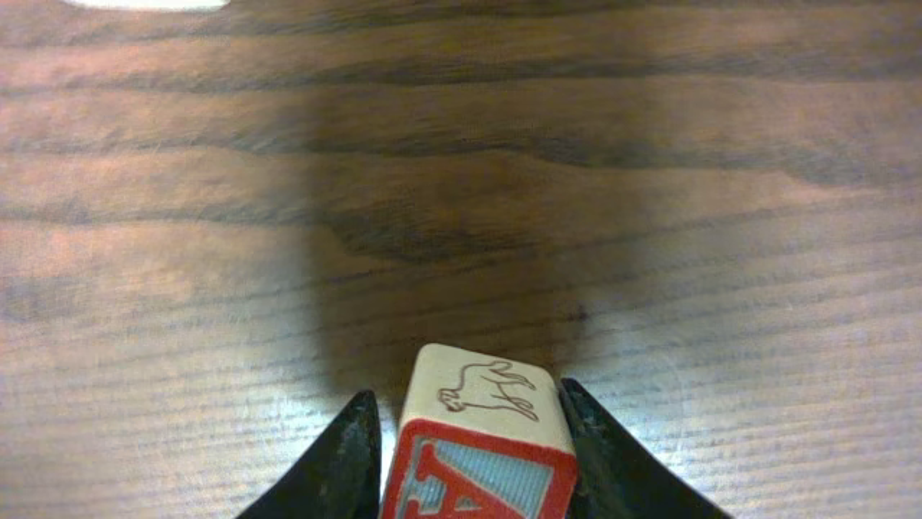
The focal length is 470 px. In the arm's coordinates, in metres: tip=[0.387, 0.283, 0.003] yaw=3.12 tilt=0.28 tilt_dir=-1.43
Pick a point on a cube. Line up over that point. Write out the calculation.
Cube: at (480, 462)
Spot straight below the gripper: (455, 428)
Error right in the image ≈ 0.005 m
Error up in the image ≈ 0.005 m, after correcting for the viewing angle (in raw pixels, the point is below the landing spot)
Image right, in the arm's axes = (cos(yaw), sin(yaw)) = (cos(3.12), sin(3.12)) = (-1.000, 0.022)
Image up, in the arm's axes = (-sin(yaw), cos(yaw)) = (-0.022, -1.000)
Move = error right · image right + error up · image up = 0.005 · (-1.000, 0.022) + 0.005 · (-0.022, -1.000) = (-0.005, -0.005) m
Target = tip + move = (0.387, 0.283) + (-0.005, -0.005) = (0.382, 0.278) m
Distance to move = √((-0.005)² + (-0.005)²) = 0.007 m
Lined up before moving (within 0.02 m)? 0.007 < 0.02, so yes
